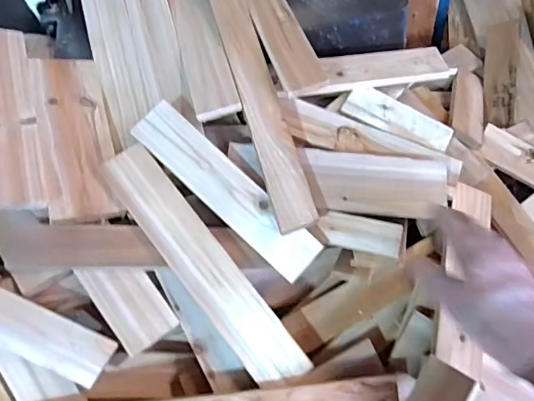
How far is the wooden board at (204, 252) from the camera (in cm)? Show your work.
Edges: (119, 154), (287, 378)
Physical span ≈ 33.1 cm
Apparent span = √((287 - 119)² + (378 - 154)²) = 280 px
Focal length ≈ 460 px
Depth = focal length × physical span / apparent span = 460 × 33.1 / 280 = 54.4 cm
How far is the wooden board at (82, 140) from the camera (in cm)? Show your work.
Edges: (68, 60), (85, 221)
Physical span ≈ 20.4 cm
Apparent span = √((85 - 68)² + (221 - 60)²) = 162 px
Depth = focal length × physical span / apparent span = 460 × 20.4 / 162 = 57.9 cm
